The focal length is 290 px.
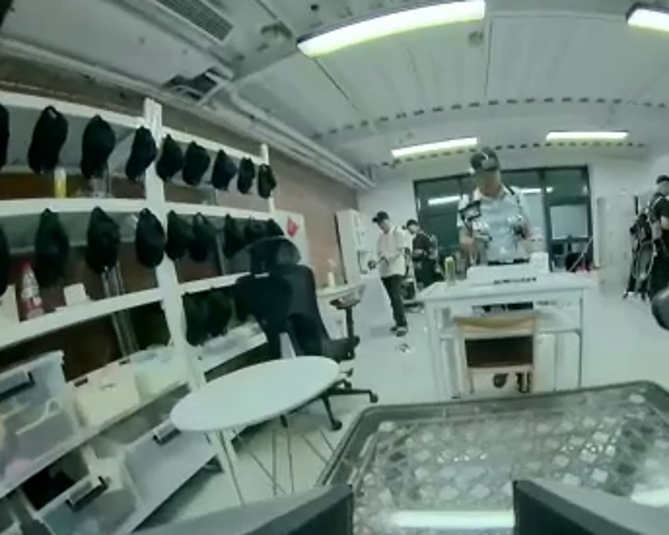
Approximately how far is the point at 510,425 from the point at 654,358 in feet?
7.741

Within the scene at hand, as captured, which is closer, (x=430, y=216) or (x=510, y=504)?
(x=510, y=504)

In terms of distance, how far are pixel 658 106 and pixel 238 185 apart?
15.284ft

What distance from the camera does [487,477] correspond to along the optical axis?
28.5 cm

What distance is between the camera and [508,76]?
8.349 ft

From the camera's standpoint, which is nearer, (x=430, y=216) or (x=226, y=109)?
(x=226, y=109)

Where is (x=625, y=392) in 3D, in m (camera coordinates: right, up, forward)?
(0.530, -0.209, 0.334)

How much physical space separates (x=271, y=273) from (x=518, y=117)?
3.412 m

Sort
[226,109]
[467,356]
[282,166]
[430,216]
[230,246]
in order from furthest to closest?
1. [430,216]
2. [282,166]
3. [226,109]
4. [230,246]
5. [467,356]

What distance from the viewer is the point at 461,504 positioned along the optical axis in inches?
10.07

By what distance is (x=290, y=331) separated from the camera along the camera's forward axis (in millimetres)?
1679

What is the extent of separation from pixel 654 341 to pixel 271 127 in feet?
13.766

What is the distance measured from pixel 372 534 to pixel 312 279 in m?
1.429

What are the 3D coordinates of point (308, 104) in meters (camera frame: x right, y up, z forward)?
(-0.343, 1.762, 3.217)

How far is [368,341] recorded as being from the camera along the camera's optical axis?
3.445 m

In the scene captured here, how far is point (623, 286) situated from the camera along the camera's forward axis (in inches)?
127.68

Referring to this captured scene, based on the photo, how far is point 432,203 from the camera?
176.29 inches

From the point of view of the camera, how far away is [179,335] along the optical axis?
144.8cm

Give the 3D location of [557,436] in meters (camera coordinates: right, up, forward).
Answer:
(0.330, -0.250, 0.308)

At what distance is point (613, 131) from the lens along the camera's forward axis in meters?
2.635

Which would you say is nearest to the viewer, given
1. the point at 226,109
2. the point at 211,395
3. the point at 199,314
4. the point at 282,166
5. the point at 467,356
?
the point at 211,395

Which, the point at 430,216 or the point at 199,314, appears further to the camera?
the point at 430,216

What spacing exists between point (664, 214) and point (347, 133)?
405.3cm
